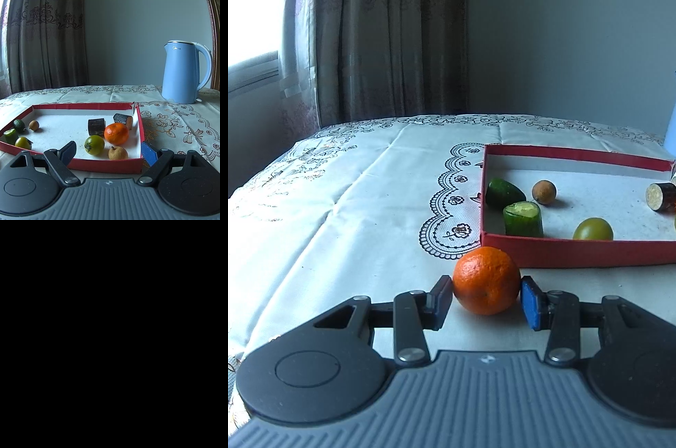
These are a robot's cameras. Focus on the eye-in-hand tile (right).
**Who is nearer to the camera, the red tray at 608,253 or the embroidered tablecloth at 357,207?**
red tray

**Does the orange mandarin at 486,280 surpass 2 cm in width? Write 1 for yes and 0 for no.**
1

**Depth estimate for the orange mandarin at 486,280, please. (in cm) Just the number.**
13.6

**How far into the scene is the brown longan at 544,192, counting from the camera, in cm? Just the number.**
26.1

